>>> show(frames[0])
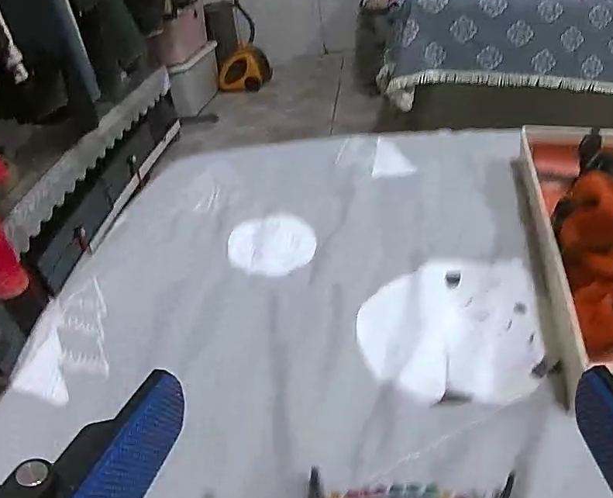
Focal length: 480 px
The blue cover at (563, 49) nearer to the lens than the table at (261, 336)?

No.

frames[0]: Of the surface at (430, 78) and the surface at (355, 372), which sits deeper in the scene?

The surface at (430, 78).

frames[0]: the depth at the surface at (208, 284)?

29.1 centimeters.

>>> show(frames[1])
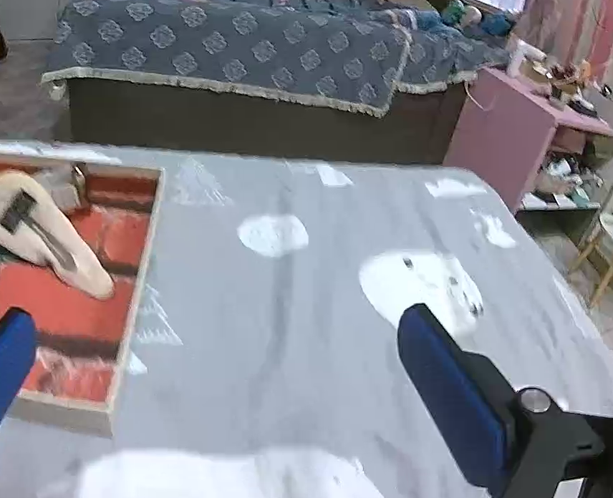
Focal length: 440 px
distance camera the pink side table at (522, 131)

153.2 centimeters.

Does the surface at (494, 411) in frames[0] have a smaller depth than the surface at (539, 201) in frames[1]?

Yes.

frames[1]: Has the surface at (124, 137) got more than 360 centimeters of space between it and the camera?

No.

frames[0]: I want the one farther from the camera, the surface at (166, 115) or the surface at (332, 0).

The surface at (332, 0).

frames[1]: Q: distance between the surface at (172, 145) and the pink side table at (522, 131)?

136.3 centimeters.

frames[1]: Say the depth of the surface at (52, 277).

28.5 centimeters.

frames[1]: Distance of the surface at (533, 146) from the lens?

149.3 centimeters.

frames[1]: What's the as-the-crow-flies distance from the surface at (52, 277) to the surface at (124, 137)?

137.9 centimeters.

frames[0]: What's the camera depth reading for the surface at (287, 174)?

38.9 centimeters.

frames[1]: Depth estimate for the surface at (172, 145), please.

157.6 centimeters.

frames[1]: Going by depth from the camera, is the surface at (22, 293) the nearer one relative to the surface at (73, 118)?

Yes.

